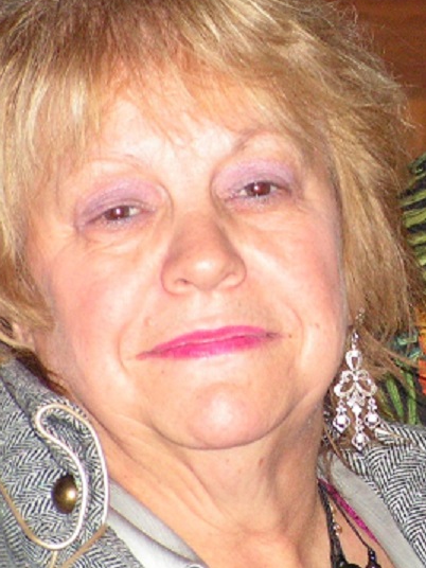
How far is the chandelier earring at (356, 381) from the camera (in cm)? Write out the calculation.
Edges: (357, 327), (357, 450)
Actual size ≈ 5.4 cm
Size in pixels = 450 - 327 = 123 px
Focal length ≈ 4250 px
Distance = focal length · actual size / size in pixels = 4250 · 5.4 / 123 = 186.6 cm
